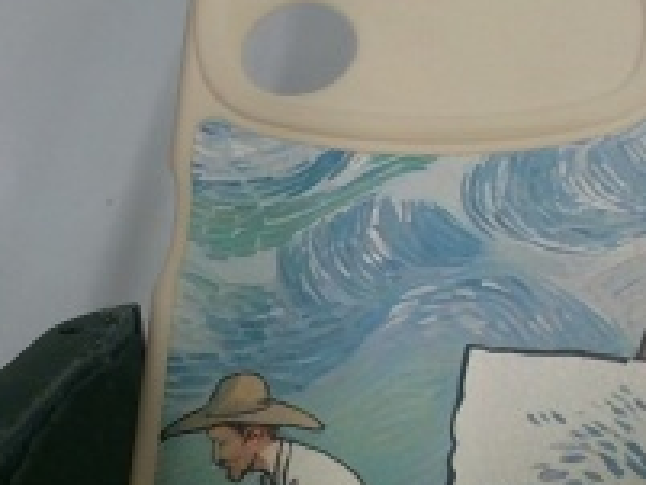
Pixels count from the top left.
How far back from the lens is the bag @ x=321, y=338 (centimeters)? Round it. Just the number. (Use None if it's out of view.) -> None
